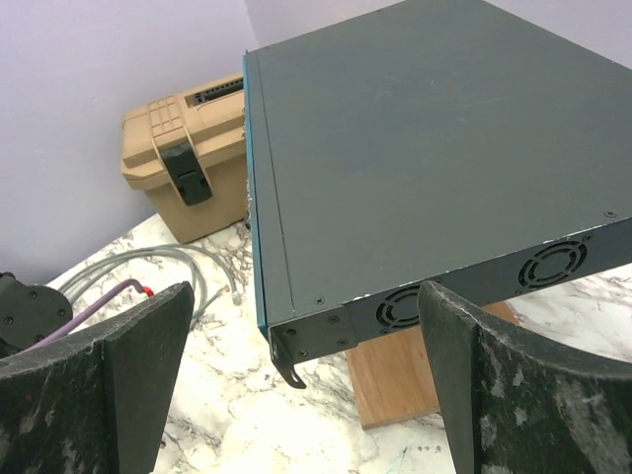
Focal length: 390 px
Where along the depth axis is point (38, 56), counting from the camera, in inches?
Around 26in.
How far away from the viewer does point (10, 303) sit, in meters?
Around 0.32m.
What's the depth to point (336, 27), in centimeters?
Around 50cm.
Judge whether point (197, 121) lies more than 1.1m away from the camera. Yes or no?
No.
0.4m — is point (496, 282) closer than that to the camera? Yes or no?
Yes.
